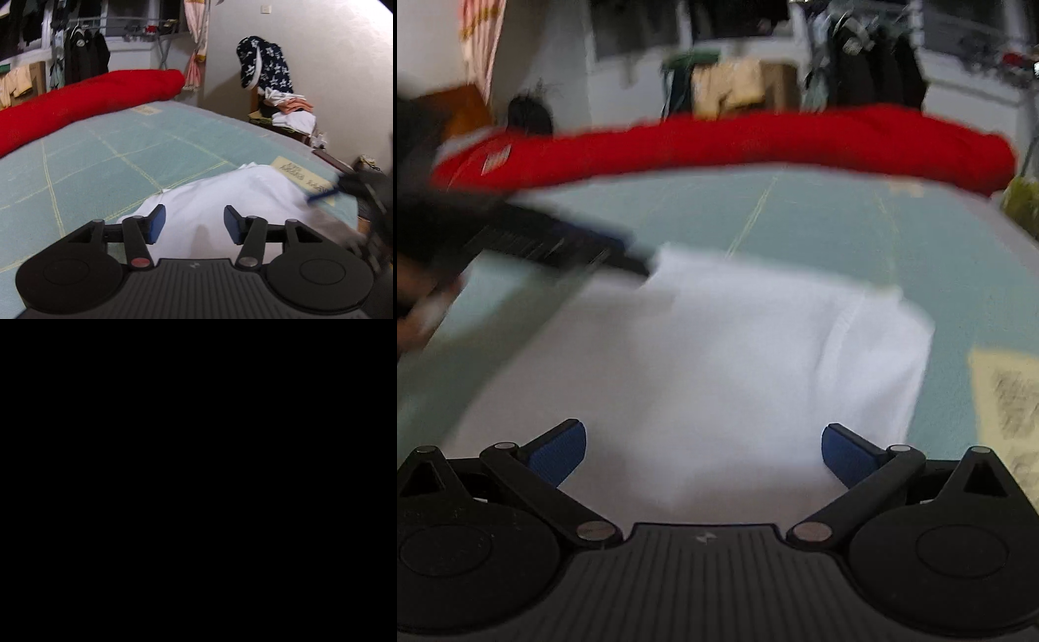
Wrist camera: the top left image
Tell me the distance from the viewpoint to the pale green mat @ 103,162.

0.337 m

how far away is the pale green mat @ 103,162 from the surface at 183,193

0.199 m

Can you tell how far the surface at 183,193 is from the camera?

0.238 m

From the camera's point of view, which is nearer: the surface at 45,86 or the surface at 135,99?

The surface at 135,99

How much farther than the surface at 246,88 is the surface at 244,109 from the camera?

0.512 m

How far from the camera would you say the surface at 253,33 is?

1.176 m

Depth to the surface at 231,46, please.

1.371 m

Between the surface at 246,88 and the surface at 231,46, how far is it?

0.668 m

